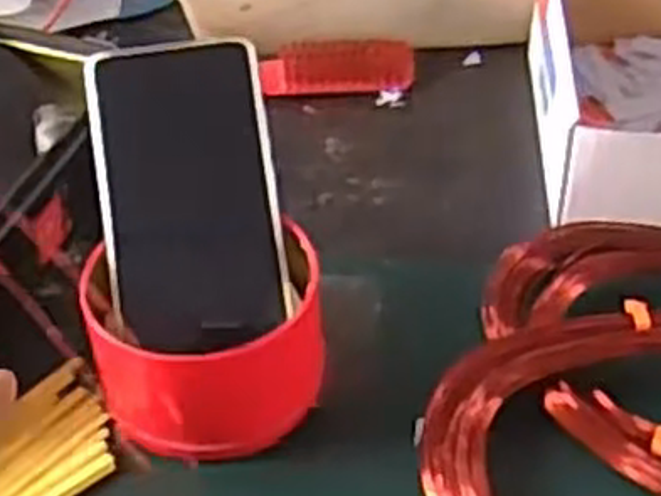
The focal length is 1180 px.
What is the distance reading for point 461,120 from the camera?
2.336ft

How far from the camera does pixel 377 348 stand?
22.57 inches

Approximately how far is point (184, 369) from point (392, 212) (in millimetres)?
191

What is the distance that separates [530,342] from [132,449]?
0.188 m

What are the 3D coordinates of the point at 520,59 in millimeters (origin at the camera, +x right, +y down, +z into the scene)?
(120, -119, 741)

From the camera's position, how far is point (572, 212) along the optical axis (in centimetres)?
60.4

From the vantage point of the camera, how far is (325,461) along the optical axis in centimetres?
53.8

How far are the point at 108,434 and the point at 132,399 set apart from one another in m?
0.024

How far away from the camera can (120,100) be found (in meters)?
0.607

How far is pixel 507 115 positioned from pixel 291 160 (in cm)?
13.4

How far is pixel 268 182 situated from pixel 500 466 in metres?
0.164

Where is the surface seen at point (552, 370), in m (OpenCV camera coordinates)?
(0.100, 0.055, 0.537)

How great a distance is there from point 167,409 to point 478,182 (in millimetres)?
242

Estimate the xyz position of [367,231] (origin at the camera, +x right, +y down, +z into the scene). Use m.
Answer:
(0.020, -0.009, 0.644)

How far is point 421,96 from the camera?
0.730 metres

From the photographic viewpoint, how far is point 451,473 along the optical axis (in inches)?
19.64

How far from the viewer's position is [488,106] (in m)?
0.717

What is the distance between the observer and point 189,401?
0.512 m
